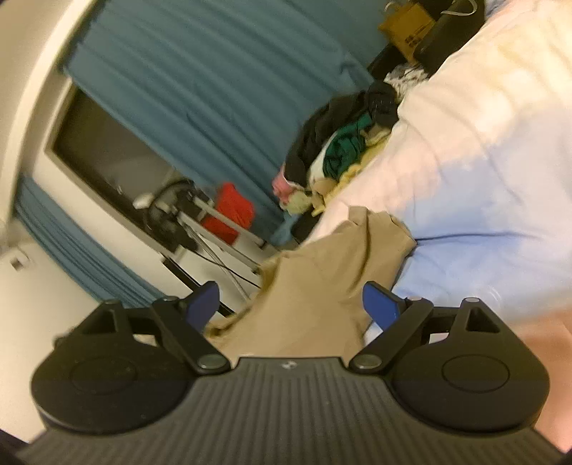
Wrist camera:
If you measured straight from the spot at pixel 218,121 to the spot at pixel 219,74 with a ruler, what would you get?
27 cm.
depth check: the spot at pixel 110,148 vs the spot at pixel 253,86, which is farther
The spot at pixel 110,148.
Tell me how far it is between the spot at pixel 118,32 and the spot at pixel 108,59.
19 cm.
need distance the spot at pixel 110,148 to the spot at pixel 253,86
115 cm.
